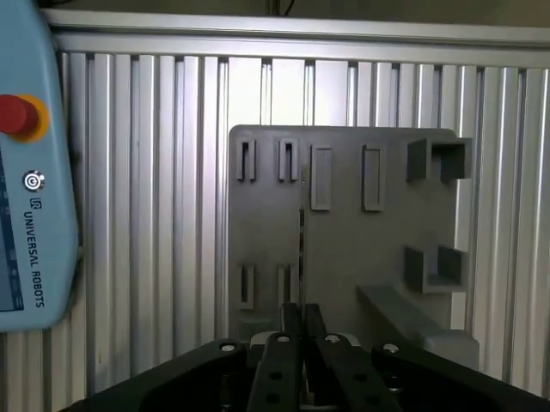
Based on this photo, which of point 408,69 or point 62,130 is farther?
point 408,69

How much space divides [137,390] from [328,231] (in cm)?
24.3

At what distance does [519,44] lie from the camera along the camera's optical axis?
31.5 cm

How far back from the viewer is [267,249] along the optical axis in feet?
1.00

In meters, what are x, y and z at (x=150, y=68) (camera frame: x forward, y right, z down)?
(0.304, -0.112, -0.128)

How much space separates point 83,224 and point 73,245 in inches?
1.37

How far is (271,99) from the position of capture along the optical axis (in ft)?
1.02

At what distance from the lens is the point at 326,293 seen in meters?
0.31

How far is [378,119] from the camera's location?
31.2cm

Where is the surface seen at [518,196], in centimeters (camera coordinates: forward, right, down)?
(32.1, 23.4, -1.2)

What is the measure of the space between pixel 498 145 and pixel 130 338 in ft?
1.28

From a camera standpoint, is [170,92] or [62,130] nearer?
[62,130]

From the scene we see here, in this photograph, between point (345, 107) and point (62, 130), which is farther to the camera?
point (345, 107)

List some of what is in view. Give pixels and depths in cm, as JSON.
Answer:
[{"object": "blue teach pendant", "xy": [30, 172], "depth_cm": 26.7}, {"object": "grey fixture plate", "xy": [352, 249], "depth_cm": 30.7}]

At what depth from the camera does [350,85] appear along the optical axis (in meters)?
0.31

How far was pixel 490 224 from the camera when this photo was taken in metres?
0.32

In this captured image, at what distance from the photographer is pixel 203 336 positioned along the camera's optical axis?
1.031 ft

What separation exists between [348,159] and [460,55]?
146mm
